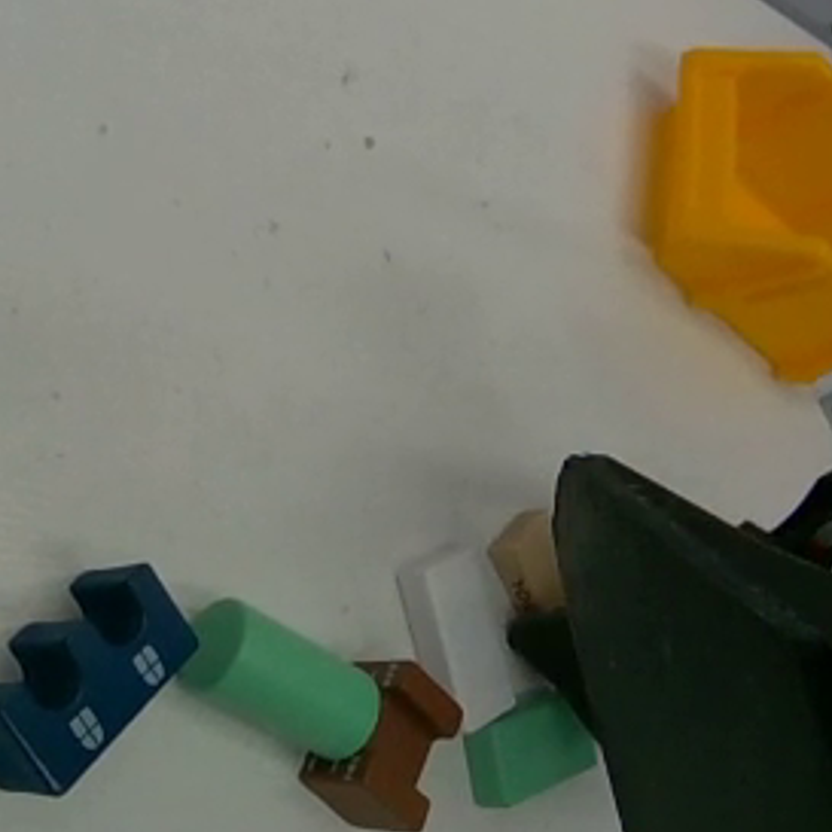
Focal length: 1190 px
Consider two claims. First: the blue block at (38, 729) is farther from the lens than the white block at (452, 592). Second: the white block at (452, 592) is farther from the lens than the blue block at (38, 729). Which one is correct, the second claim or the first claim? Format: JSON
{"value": "the second claim"}
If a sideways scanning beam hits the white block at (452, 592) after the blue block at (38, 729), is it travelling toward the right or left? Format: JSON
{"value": "right"}
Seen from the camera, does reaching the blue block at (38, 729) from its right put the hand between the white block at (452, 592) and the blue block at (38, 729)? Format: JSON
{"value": "yes"}
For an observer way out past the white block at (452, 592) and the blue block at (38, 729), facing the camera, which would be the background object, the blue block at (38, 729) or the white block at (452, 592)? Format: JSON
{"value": "the blue block"}
